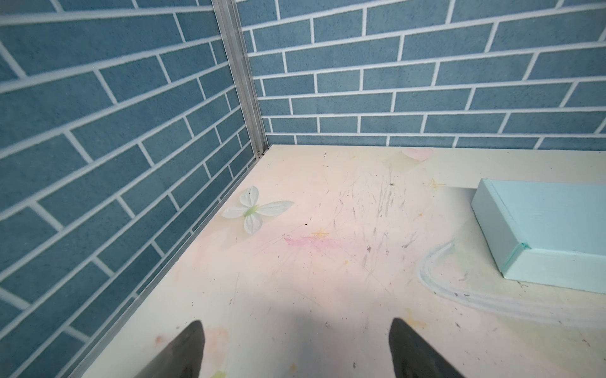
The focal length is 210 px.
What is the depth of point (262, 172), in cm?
43.6
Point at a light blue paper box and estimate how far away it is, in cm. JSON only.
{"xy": [541, 222], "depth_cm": 20.5}
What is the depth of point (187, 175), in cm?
37.8
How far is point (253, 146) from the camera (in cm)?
56.3
